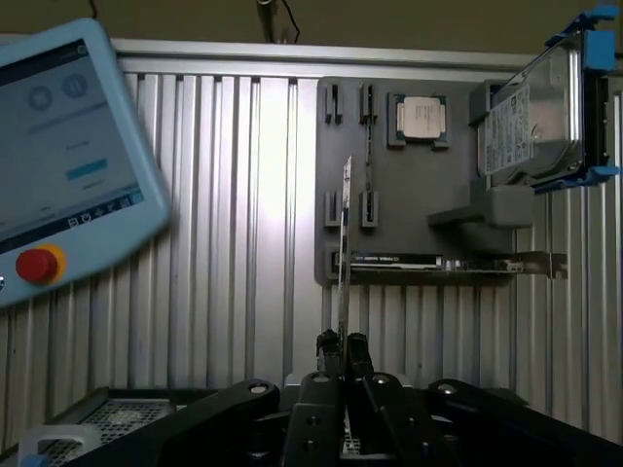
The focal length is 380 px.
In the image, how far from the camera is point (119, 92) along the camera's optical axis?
35.2cm

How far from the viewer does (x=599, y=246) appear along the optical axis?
41.1 cm

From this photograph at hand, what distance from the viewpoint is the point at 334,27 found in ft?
4.241

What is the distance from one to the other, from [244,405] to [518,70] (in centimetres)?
46.3

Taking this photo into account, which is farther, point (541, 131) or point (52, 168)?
point (52, 168)

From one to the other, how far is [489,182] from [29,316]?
47.1cm

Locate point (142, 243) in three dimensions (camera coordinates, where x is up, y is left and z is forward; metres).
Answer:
(-0.006, 0.158, 0.359)

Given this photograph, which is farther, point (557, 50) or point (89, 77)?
point (89, 77)

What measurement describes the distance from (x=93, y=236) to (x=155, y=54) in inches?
7.95

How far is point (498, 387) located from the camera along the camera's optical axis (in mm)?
397

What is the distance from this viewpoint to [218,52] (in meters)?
0.399

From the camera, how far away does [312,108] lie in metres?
0.400

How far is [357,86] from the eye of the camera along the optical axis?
396mm

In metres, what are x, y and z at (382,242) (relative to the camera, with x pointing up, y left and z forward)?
(-0.005, -0.072, 0.390)

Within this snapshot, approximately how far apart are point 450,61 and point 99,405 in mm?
490

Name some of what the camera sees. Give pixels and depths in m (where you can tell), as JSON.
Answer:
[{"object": "ram", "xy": [345, 233]}, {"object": "grey holder", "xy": [409, 224], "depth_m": 0.392}]

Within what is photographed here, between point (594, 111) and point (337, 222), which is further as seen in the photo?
point (337, 222)

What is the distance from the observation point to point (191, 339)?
389mm
